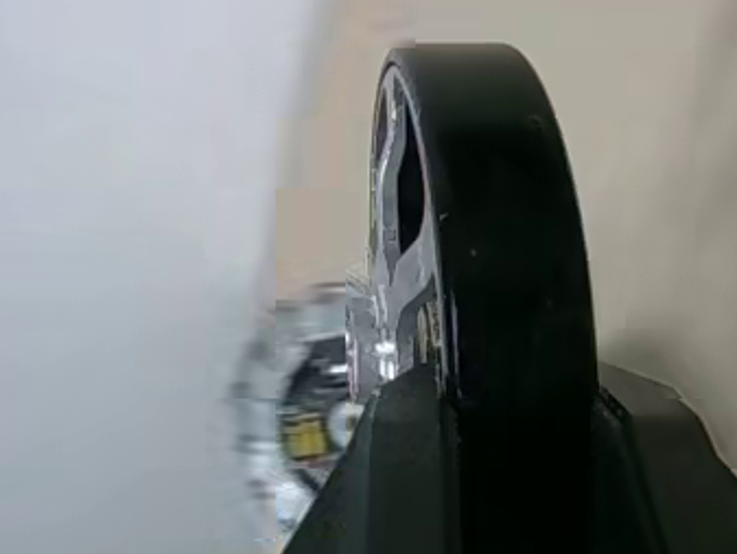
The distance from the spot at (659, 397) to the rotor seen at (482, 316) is 0.02 metres.
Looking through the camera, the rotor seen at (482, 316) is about 0.08 metres away.
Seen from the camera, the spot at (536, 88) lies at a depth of 0.09 metres.
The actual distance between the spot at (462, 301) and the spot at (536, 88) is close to 0.03 metres.
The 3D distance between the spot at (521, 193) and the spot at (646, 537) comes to 0.03 metres.
